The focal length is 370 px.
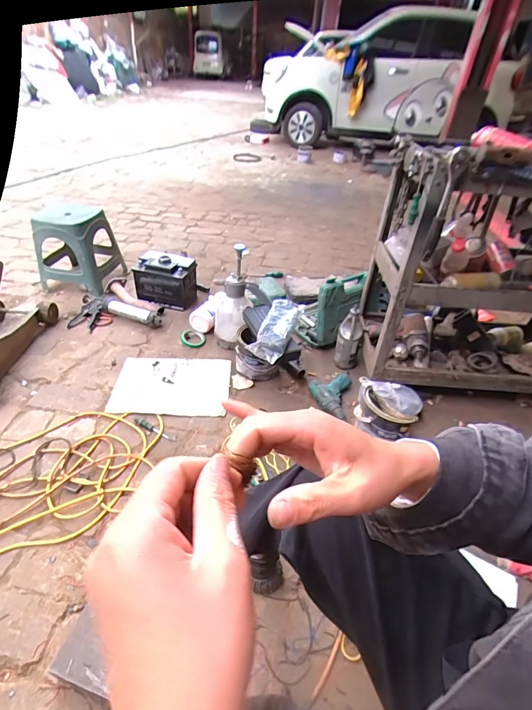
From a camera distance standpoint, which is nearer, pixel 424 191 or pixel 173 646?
pixel 173 646

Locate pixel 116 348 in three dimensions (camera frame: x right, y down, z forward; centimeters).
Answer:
(-53.5, -2.2, 130.4)

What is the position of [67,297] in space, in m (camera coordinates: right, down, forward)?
(-0.819, -0.236, 1.511)

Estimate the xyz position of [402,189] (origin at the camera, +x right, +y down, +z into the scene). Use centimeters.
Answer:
(41.1, -49.8, 110.2)

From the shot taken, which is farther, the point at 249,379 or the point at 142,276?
the point at 142,276

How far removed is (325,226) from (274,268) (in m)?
0.692

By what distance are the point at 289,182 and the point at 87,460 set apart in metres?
2.329

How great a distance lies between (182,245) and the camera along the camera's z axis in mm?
1910

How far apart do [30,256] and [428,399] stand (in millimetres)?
1791

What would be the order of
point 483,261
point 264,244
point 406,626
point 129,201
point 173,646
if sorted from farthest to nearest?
point 129,201 > point 264,244 > point 483,261 > point 406,626 > point 173,646

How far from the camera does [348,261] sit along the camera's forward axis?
2.007m

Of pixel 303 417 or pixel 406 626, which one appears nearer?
pixel 303 417

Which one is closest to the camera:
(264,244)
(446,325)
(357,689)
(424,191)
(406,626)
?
(406,626)

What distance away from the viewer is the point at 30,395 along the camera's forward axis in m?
1.124

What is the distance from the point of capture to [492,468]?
28.7 cm

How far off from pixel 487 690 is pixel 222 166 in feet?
9.326

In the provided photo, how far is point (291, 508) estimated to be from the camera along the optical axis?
21.3cm

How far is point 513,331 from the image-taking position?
1.370 meters

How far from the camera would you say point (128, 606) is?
0.454 feet

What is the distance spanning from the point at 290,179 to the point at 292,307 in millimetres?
1800

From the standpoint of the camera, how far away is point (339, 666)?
684 mm

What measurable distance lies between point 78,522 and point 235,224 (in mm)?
1696

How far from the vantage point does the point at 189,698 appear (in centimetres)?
12.6
